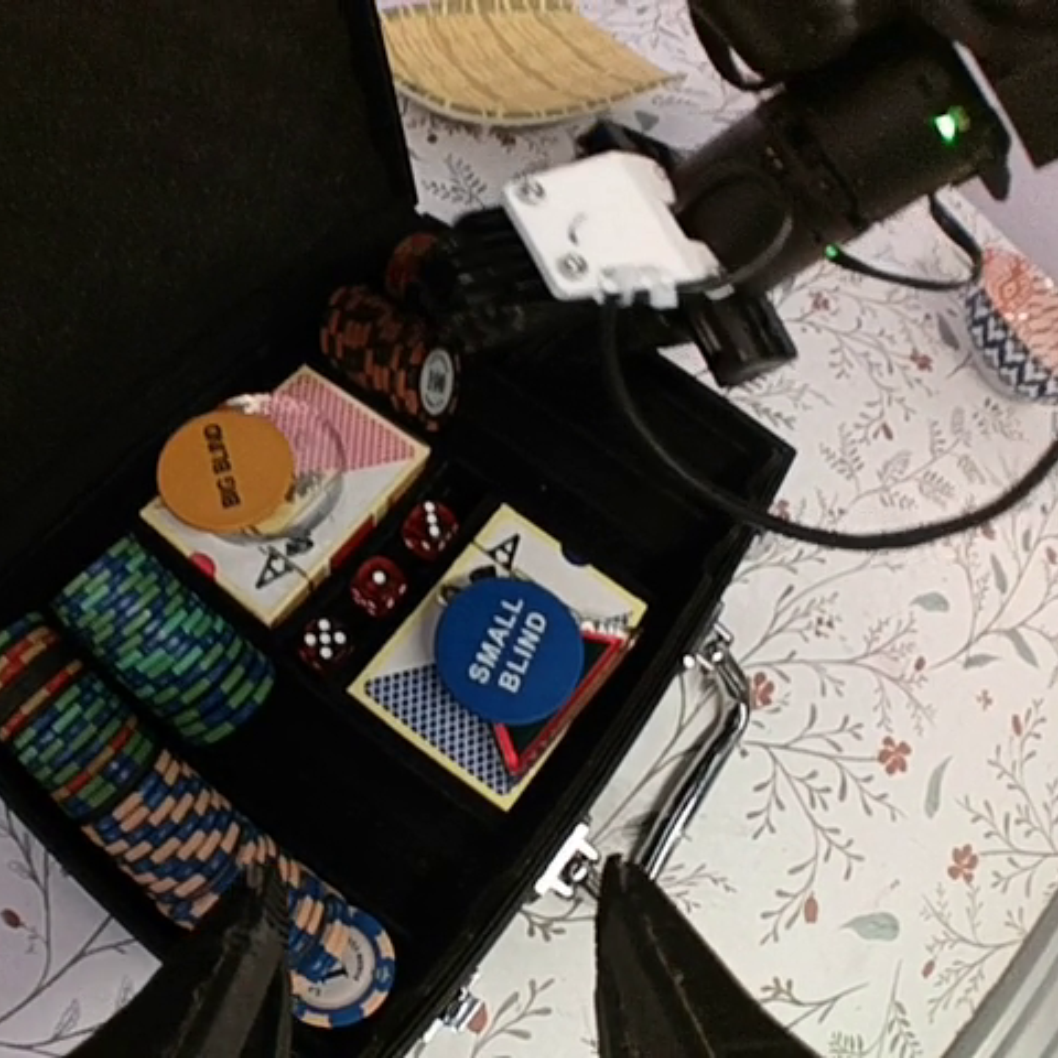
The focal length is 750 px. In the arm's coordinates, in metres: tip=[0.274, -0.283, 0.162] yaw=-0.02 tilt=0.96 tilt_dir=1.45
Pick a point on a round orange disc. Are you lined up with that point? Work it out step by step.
Round orange disc: pixel (230, 463)
Spot straight below the gripper: (383, 900)
Gap right in the image: about -0.060 m
Gap up in the image: about 0.140 m
Image right, in the arm's axes = (cos(yaw), sin(yaw)) = (cos(-0.02), sin(-0.02)) = (1.000, -0.020)
Image up, in the arm's axes = (-sin(yaw), cos(yaw)) = (0.020, 1.000)
Move = gap right * image right + gap up * image up = -0.060 * (1.000, -0.020) + 0.140 * (0.020, 1.000) = (-0.057, 0.141) m
Goal = tip + move = (0.274, -0.283) + (-0.057, 0.141) = (0.217, -0.142) m
Distance to move = sqrt((-0.057)^2 + 0.141^2) = 0.152 m
Lined up (within 0.02 m)? 0.152 >= 0.02, so no
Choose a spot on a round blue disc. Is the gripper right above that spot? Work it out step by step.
Round blue disc: pixel (508, 651)
Spot straight below the gripper: (383, 900)
Gap right in the image: about 0.035 m
Gap up in the image: about 0.077 m
Image right, in the arm's axes = (cos(yaw), sin(yaw)) = (cos(-0.02), sin(-0.02)) = (1.000, -0.020)
Image up, in the arm's axes = (-sin(yaw), cos(yaw)) = (0.020, 1.000)
Move = gap right * image right + gap up * image up = 0.035 * (1.000, -0.020) + 0.077 * (0.020, 1.000) = (0.037, 0.076) m
Goal = tip + move = (0.274, -0.283) + (0.037, 0.076) = (0.311, -0.207) m
Distance to move = sqrt(0.037^2 + 0.076^2) = 0.085 m
Lined up (within 0.02 m)? 0.085 >= 0.02, so no
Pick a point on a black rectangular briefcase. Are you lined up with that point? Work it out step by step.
Black rectangular briefcase: pixel (47, 225)
Spot straight below the gripper: (383, 900)
Gap right in the image: about -0.124 m
Gap up in the image: about 0.184 m
Image right, in the arm's axes = (cos(yaw), sin(yaw)) = (cos(-0.02), sin(-0.02)) = (1.000, -0.020)
Image up, in the arm's axes = (-sin(yaw), cos(yaw)) = (0.020, 1.000)
Move = gap right * image right + gap up * image up = -0.124 * (1.000, -0.020) + 0.184 * (0.020, 1.000) = (-0.120, 0.186) m
Goal = tip + move = (0.274, -0.283) + (-0.120, 0.186) = (0.154, -0.097) m
Distance to move = sqrt((-0.120)^2 + 0.186^2) = 0.221 m
Lined up (within 0.02 m)? 0.221 >= 0.02, so no
